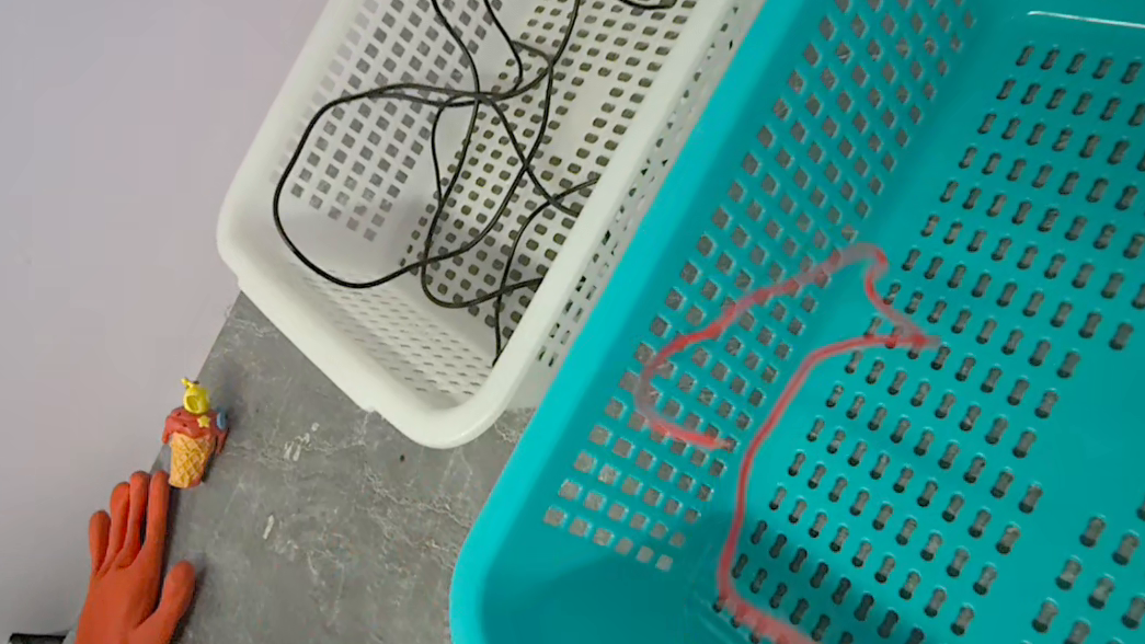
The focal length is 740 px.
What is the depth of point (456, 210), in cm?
46.9
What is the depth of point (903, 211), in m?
0.306
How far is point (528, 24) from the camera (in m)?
0.490
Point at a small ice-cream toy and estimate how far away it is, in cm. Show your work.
Position in the image: (195, 433)
Edges: (172, 484), (209, 399)
Span in pixels = √((209 - 172)² + (484 - 399)²) = 93 px
True span ≈ 6.5 cm
Distance from the camera = focal length × true span / span in pixels = 740 × 6.5 / 93 = 51.7 cm
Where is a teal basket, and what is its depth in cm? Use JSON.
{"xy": [1137, 64], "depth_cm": 27.7}
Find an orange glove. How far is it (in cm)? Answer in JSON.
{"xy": [136, 602], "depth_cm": 52.2}
